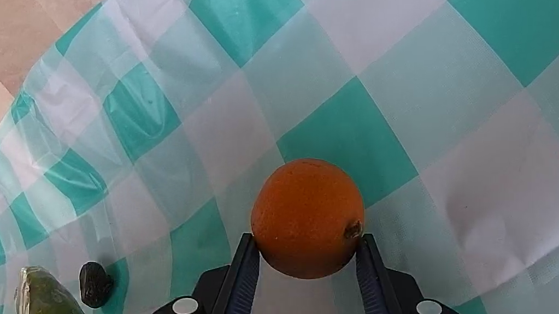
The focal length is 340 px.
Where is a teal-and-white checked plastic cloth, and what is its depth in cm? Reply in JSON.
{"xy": [489, 12], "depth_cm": 11.4}
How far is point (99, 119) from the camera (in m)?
0.224
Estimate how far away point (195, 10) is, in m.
0.188
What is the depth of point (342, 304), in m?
0.131
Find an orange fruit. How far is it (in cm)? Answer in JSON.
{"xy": [307, 214], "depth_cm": 10.7}
